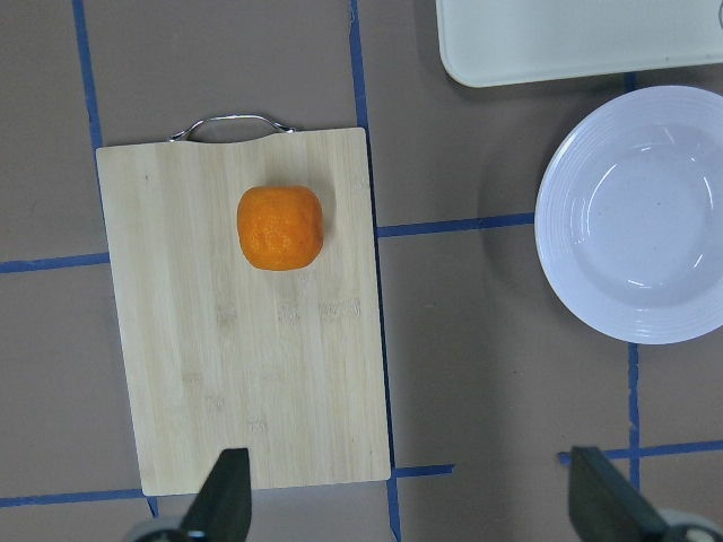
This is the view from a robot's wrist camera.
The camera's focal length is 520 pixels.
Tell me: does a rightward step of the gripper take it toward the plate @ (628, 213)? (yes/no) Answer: Yes.
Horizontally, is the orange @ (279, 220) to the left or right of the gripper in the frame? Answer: Left.
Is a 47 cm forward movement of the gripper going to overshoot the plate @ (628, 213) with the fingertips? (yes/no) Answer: Yes.
